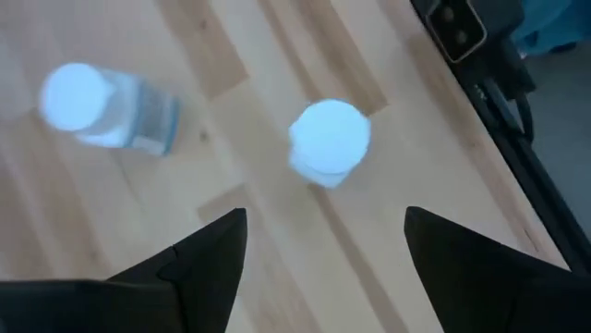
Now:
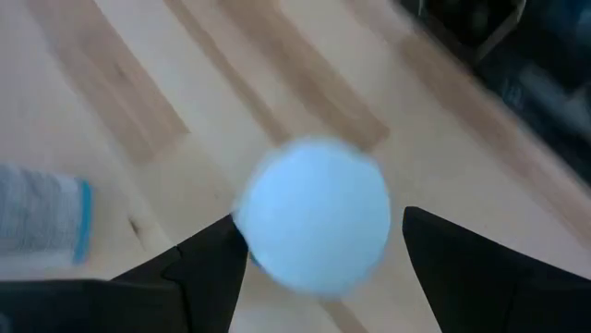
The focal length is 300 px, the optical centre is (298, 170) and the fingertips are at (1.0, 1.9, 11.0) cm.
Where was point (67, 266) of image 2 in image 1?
[159, 155]
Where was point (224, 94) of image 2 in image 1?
[276, 51]
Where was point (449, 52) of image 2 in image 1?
[440, 54]
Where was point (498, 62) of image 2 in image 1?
[473, 67]
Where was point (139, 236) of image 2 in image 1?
[207, 144]
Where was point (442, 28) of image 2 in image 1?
[438, 39]
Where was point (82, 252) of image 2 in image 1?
[169, 148]
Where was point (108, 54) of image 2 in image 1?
[195, 4]
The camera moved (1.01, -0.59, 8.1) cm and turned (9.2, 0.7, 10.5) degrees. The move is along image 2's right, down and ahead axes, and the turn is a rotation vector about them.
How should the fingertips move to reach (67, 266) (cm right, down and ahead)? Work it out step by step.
Match in image 1: (159, 155)
Lens distortion: small
Without the rotation = (159, 155) rotated by (-9.2, -0.7, -10.5) degrees = (157, 230)
Parallax in x = 157 - 67 = 90 px
Pixels from centre = 157 - 298 = -141 px
Depth = (focal length · move right - pixels from centre · move ahead) / parallax = (300 · 1.01 - (-141) · 8.1) / 90 = (303 - (-1142.1)) / 90 = 1445.1 / 90 = 16.1 cm
Right of the camera ≈ -12.6 cm
Down from the camera ≈ 5.2 cm
From the fingertips = (right, down, depth) - fingertips = (-12.6, 5.2, 16.1) - (1.0, 1.9, 11.0) = (-13.6, 3.3, 5.1) cm
If I closed now, would that point be between the fingertips? no
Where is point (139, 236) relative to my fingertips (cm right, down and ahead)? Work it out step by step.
Match in image 1: (207, 144)
Lens distortion: small
Without the rotation = (207, 144) rotated by (-9.2, -0.7, -10.5) degrees = (204, 210)
Parallax in x = 204 - 139 = 65 px
Pixels from centre = 204 - 298 = -94 px
Depth = (focal length · move right - pixels from centre · move ahead) / parallax = (300 · 1.01 - (-94) · 8.1) / 65 = (303 - (-761.4)) / 65 = 1064.4 / 65 = 16.4 cm
Right of the camera = (x - centre x) · depth / focal length = (139 - 298) · 16.4 / 300 = -8.7 cm
Down from the camera = (y - centre y) · depth / focal length = (236 - 170) · 16.4 / 300 = 3.6 cm
From the fingertips = (right, down, depth) - fingertips = (-8.7, 3.6, 16.4) - (1.0, 1.9, 11.0) = (-9.7, 1.7, 5.4) cm
If I closed now, would that point be between the fingertips? no
